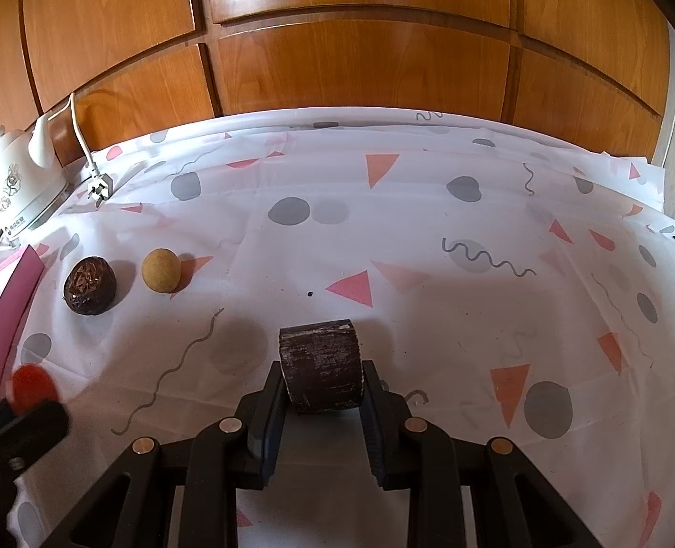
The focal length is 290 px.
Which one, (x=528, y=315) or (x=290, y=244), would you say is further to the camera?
(x=290, y=244)

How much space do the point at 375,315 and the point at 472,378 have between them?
58 mm

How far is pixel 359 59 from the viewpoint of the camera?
28.0 centimetres

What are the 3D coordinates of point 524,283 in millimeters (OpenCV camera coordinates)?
(118, 4, 157)

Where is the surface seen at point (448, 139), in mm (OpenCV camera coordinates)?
(127, -153, 290)

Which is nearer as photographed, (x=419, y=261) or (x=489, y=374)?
(x=489, y=374)

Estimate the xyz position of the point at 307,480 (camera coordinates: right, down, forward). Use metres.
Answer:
(-0.010, 0.077, 0.089)

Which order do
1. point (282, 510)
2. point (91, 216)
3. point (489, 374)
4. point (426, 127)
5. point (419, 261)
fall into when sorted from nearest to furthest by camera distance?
point (282, 510)
point (489, 374)
point (419, 261)
point (91, 216)
point (426, 127)

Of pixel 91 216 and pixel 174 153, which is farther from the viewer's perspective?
pixel 174 153

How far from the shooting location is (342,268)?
0.169 meters

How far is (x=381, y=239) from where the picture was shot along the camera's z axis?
0.186 m

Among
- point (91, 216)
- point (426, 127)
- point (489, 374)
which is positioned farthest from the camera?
point (426, 127)

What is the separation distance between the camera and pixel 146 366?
0.120 meters

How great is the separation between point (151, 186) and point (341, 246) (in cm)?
20.0

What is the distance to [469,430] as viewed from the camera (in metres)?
0.101

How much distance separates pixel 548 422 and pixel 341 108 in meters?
0.354

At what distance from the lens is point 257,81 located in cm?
30.2

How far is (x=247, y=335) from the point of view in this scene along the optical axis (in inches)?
5.41

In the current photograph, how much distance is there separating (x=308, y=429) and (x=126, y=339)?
0.114 metres

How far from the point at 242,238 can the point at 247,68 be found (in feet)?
0.850

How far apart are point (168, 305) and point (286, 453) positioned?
10.8cm

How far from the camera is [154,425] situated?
0.326 ft

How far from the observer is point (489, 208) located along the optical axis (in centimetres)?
20.6
